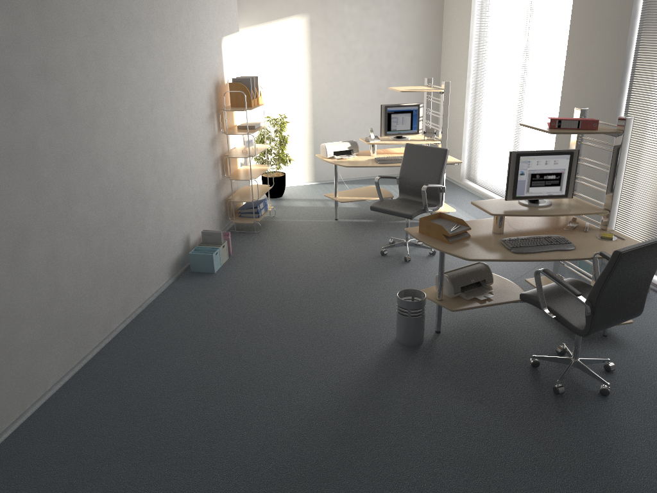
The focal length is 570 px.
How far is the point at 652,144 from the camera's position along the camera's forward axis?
489cm

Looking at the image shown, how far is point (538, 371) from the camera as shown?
12.6 feet

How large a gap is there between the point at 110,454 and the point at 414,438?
1716 mm

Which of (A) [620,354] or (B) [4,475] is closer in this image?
(B) [4,475]

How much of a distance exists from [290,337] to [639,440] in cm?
236

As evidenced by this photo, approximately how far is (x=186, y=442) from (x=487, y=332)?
2.34m

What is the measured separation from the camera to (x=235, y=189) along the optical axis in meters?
6.85

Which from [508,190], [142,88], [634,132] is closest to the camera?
[508,190]

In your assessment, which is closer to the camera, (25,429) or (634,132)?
(25,429)

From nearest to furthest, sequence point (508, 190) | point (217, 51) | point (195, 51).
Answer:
point (508, 190) → point (195, 51) → point (217, 51)

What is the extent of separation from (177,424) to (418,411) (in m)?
1.45

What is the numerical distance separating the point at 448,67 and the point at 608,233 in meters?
4.64

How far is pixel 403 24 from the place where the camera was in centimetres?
796

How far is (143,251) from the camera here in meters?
4.80

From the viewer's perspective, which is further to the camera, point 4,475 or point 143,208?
point 143,208

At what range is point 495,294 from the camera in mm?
4300

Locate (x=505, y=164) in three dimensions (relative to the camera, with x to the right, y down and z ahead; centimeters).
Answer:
(221, -103, 710)

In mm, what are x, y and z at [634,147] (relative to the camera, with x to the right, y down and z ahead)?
(2733, -884, 5076)

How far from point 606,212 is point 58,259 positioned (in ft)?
12.6

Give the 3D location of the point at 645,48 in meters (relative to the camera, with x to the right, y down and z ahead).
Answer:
(2.69, -1.68, 4.83)

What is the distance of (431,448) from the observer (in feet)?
10.4

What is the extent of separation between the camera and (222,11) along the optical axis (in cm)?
616

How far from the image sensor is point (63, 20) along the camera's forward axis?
366 cm
